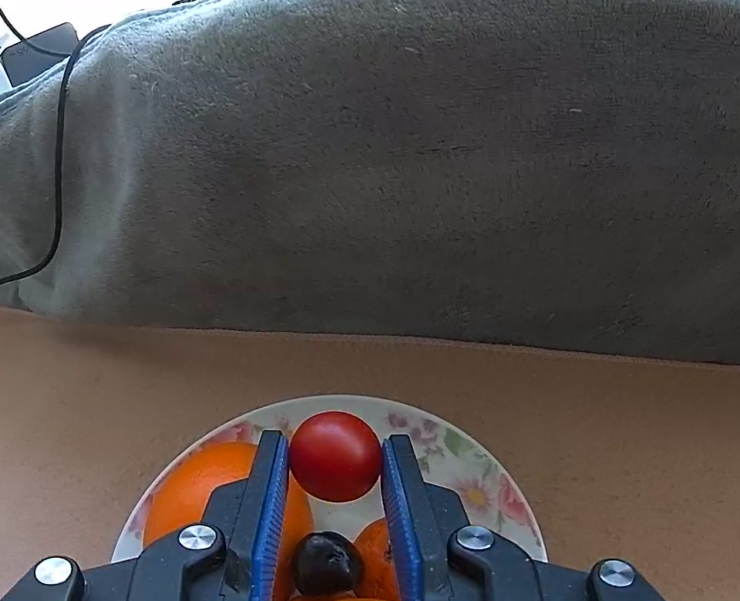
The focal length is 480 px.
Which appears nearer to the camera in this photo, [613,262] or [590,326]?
[613,262]

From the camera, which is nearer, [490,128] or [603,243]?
[490,128]

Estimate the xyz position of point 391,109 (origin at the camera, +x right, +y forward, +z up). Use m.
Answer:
(0.008, 0.151, 0.064)

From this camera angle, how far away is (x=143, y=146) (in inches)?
7.08

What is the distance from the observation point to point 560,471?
18.5cm

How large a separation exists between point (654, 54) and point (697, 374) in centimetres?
15.6

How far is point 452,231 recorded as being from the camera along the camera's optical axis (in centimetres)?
18.3

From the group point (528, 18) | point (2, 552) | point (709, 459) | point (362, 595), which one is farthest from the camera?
point (2, 552)

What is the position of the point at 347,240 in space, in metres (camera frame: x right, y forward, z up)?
(-0.009, 0.197, 0.025)

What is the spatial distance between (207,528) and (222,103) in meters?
0.14

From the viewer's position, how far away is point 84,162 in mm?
212

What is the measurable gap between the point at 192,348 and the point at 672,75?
0.29m

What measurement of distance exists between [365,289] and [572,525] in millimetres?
141

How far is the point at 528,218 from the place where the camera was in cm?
16.9

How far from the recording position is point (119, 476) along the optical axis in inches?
9.03

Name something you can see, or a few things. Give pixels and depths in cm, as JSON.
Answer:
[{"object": "plate", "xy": [472, 465], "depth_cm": 17.4}, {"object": "grey blanket-covered bolster", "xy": [442, 148], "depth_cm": 15.8}]

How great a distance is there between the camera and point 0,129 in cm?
20.5

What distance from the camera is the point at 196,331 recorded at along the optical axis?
284 millimetres
